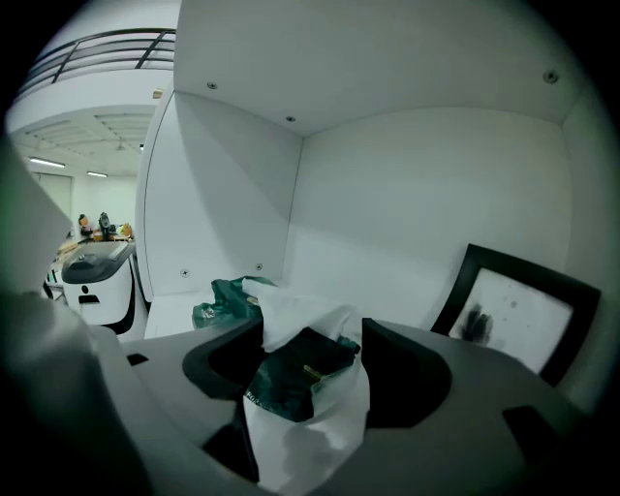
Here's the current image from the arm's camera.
**Where along the depth axis is the point at x=311, y=258, counting from the camera? Report lengths in cm.**
24.0 centimetres

**Could you estimate how far the point at x=266, y=157 is from the camera? Report lengths in cm.**
22.1 centimetres

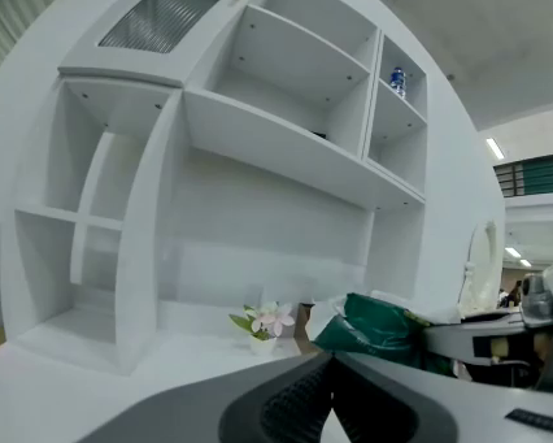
**Where along the depth axis is the point at x=252, y=199, counting from the camera? Report lengths in cm.**
63.4 centimetres

**Could you estimate how far the pack at x=369, y=325 is from the camera? Report lengths in cm.**
14.9 centimetres

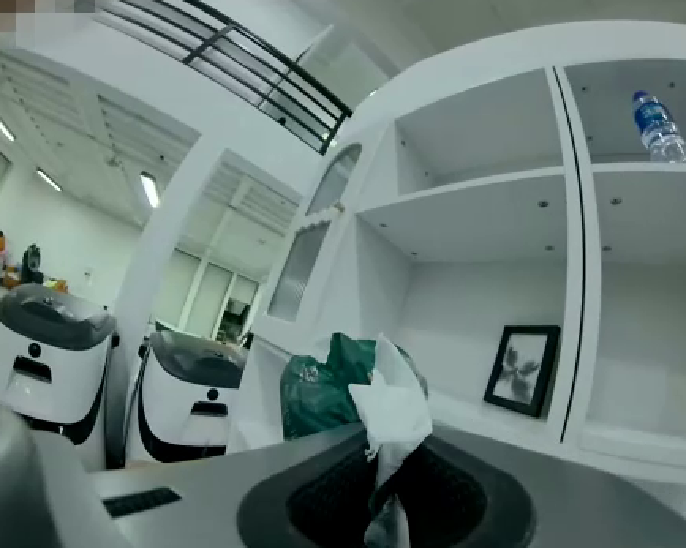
**Where along the depth axis is the point at x=614, y=269, counting from the camera? Report lengths in cm.**
26.5 centimetres

**Could you estimate how far the point at x=614, y=341 is from the camera? Report lengths in cm.**
23.1 centimetres

